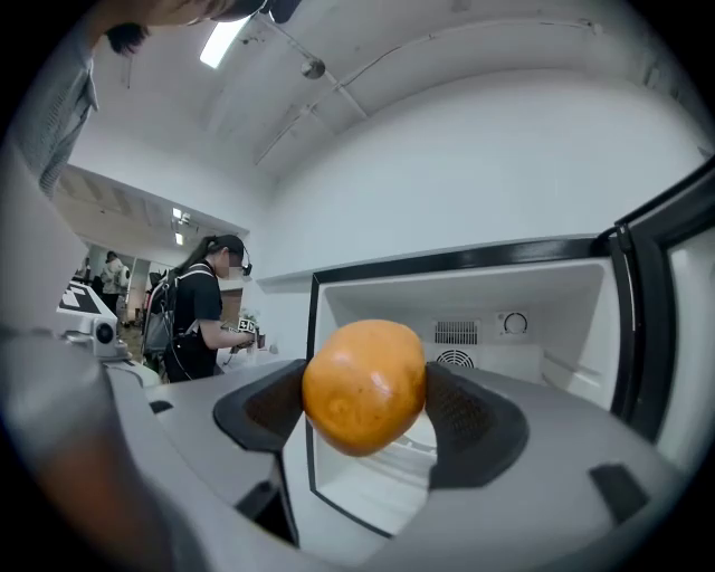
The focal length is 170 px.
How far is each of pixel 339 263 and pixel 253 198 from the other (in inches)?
78.56

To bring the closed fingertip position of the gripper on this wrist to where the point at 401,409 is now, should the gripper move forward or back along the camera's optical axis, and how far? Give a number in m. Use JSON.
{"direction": "back", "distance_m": 0.041}

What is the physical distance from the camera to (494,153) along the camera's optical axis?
2.092ft

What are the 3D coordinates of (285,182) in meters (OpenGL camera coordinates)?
(-1.097, 1.458, -2.138)

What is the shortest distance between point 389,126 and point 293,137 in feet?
4.37

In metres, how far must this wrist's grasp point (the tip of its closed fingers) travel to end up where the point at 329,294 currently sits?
0.18

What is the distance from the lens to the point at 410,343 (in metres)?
0.09

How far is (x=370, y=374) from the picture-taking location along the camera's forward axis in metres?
0.07

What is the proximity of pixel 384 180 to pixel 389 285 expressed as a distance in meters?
1.11

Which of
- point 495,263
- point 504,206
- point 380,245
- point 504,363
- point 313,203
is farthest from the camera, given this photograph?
point 313,203

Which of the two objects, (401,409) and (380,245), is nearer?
(401,409)

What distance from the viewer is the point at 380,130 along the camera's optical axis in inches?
47.31

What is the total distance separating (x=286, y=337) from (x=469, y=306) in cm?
165.0

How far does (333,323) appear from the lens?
285mm

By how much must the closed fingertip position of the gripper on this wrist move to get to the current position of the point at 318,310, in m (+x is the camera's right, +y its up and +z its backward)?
(-0.061, 0.007, -0.164)

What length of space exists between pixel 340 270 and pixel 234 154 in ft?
9.89

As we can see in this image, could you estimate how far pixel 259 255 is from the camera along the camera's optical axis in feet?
7.00

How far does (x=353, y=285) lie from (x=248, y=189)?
2.76m

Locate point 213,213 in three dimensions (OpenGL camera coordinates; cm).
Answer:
(-186.0, 86.8, -165.3)

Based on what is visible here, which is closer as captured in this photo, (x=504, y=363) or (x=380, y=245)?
(x=504, y=363)

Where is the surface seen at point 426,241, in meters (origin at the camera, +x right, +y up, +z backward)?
(0.340, 0.209, -0.827)

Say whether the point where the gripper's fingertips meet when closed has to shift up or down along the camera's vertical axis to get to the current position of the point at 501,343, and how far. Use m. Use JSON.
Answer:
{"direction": "down", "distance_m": 0.069}

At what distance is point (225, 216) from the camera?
1772 mm

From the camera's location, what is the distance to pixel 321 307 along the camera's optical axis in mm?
270

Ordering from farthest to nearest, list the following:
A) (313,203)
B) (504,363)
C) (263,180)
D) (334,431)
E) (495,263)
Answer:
1. (263,180)
2. (313,203)
3. (504,363)
4. (495,263)
5. (334,431)

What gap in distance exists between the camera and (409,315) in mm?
392

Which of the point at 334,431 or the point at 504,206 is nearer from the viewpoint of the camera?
the point at 334,431
